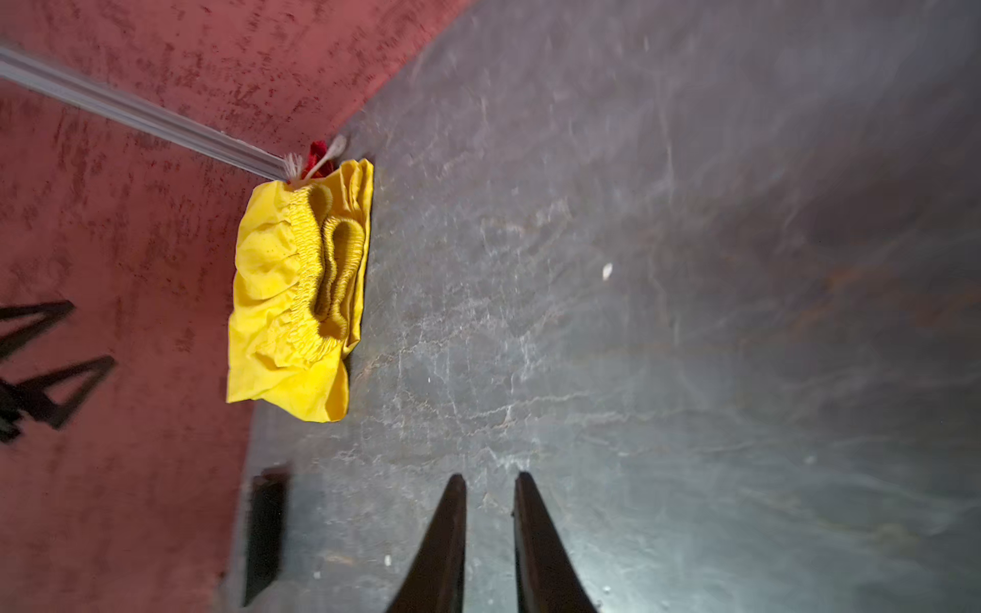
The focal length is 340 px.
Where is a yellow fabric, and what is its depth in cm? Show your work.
Pixel: (304, 228)
Edges: (286, 410), (309, 181)
Apparent span = √((309 - 286)² + (410 - 181)²) = 230 px
True span ≈ 26.4 cm
Distance from the camera = focal length × true span / apparent span = 340 × 26.4 / 230 = 39.0 cm
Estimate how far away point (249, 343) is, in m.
0.49
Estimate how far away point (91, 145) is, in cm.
54.6
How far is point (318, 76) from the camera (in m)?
0.49
